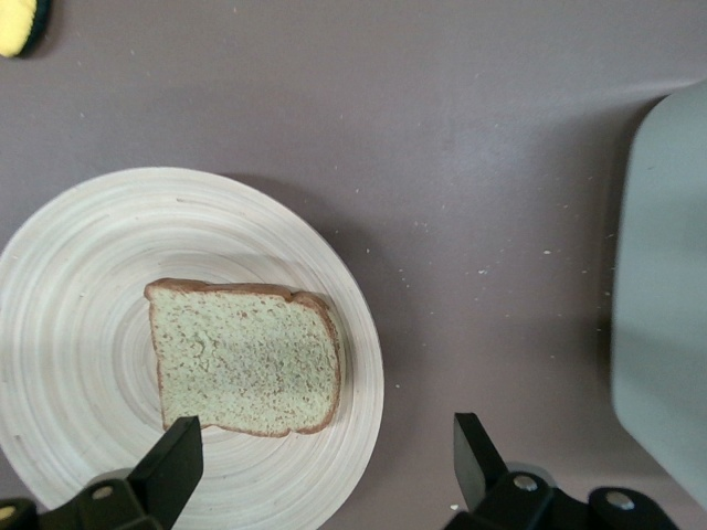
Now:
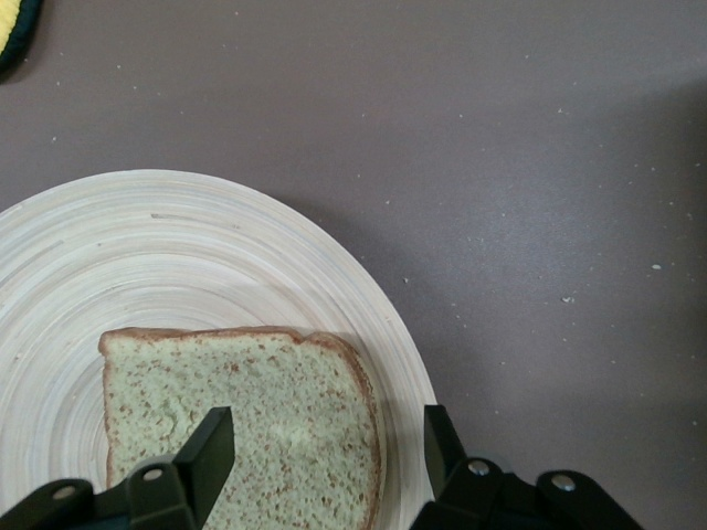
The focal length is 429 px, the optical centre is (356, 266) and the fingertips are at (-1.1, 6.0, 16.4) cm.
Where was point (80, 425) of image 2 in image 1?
[132, 342]
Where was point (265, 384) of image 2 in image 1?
[265, 327]
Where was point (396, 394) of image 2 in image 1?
[353, 336]
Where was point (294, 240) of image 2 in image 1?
[285, 228]
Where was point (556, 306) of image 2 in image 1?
[473, 275]
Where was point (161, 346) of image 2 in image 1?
[191, 296]
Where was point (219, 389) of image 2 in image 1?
[233, 327]
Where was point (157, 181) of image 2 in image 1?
[180, 177]
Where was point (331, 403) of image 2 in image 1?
[310, 342]
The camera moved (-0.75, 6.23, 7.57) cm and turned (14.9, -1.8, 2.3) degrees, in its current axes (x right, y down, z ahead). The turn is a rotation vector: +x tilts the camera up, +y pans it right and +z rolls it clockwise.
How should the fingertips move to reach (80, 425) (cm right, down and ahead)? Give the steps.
Same point in image 1: (132, 342)
Lens distortion: small
With the camera's turn undone = (132, 342) rotated by (-14.9, 1.8, -2.3) degrees = (136, 473)
Parallax in x = 136 - 80 = 56 px
Pixels from centre = 136 - 356 = -220 px
Depth = (focal length × move right - pixels from centre × move ahead) / parallax = (429 × (-0.75) - (-220) × 7.57) / 56 = (-321.75 - (-1665.4)) / 56 = 1343.65 / 56 = 24.0 cm
Right of the camera ≈ -15.6 cm
Down from the camera ≈ 9.1 cm
Offset = (right, down, depth) - fingertips = (-15.6, 9.1, 24.0) - (-1.1, 6.0, 16.4) = (-14.5, 3.1, 7.6) cm
Between the fingers? no
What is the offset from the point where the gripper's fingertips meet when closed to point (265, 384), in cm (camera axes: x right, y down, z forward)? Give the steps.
Same point in image 1: (265, 327)
Lens distortion: small
With the camera's turn undone = (265, 327) rotated by (-14.9, 1.8, -2.3) degrees = (278, 451)
Parallax in y = 451 - 384 = 67 px
Pixels from centre = 451 - 266 = 185 px
Depth = (focal length × move down - pixels from centre × move ahead) / parallax = (429 × 6.23 - 185 × 7.57) / 67 = (2672.67 - 1400.45) / 67 = 1272.22 / 67 = 19.0 cm
Right of the camera = (x - centre x) × depth / focal length = (265 - 356) × 19.0 / 429 = -4.0 cm
Down from the camera = (y - centre y) × depth / focal length = (384 - 266) × 19.0 / 429 = 5.2 cm
Offset = (right, down, depth) - fingertips = (-4.0, 5.2, 19.0) - (-1.1, 6.0, 16.4) = (-2.9, -0.8, 2.6) cm
Between the fingers? no
